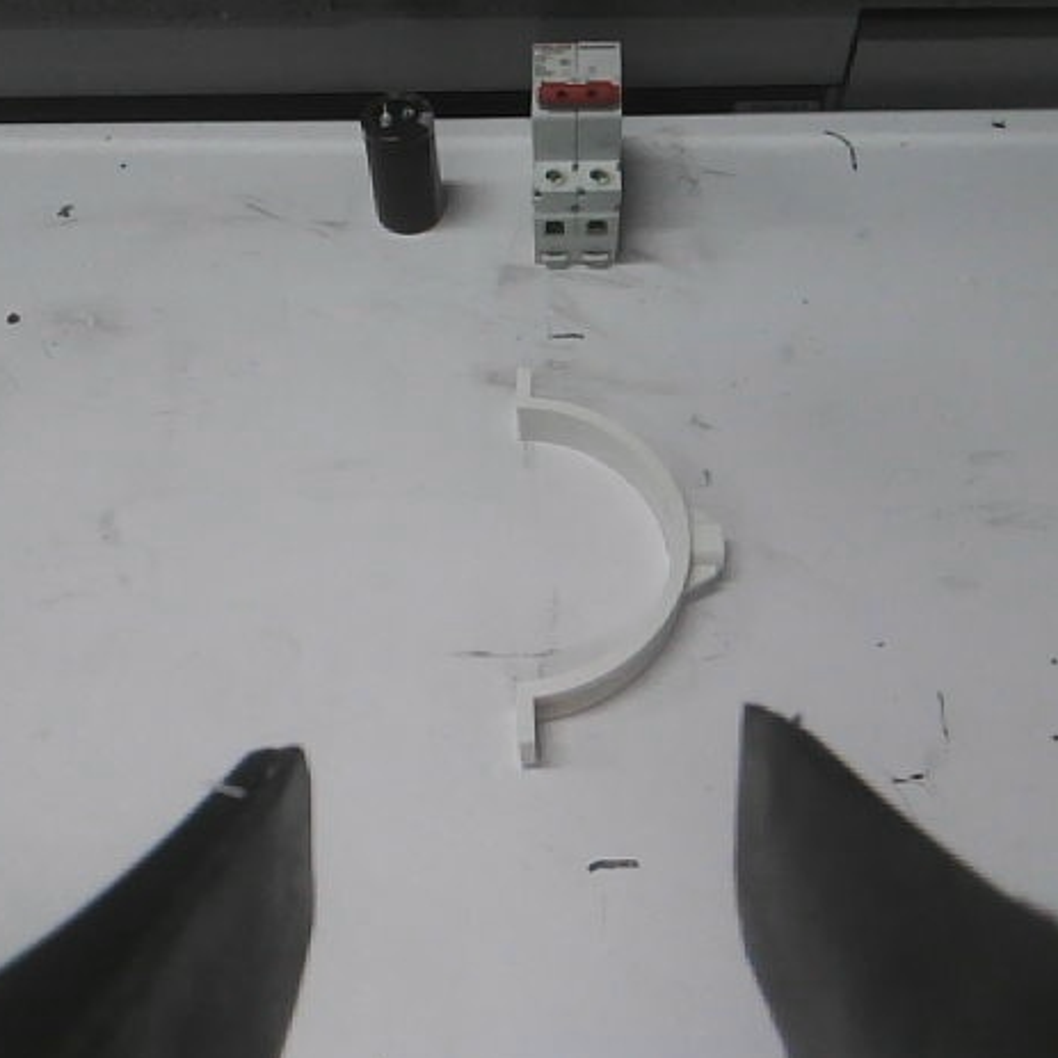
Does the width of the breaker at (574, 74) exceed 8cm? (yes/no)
no
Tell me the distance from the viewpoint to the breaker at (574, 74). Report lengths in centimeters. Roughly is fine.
44
